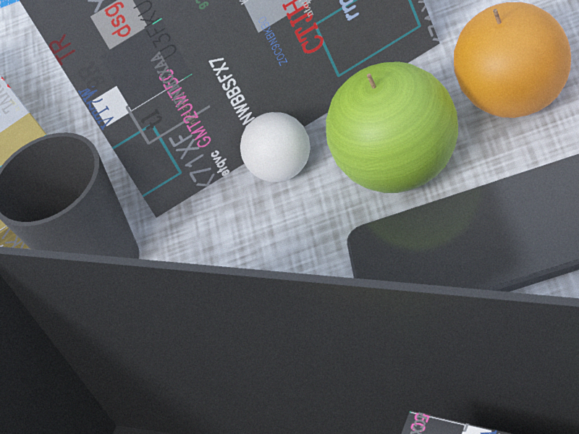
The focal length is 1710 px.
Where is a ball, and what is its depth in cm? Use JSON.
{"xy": [275, 147], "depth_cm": 102.6}
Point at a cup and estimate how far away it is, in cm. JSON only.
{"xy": [55, 186], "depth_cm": 104.8}
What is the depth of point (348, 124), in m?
0.977
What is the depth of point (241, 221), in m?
1.048
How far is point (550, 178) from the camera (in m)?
0.977
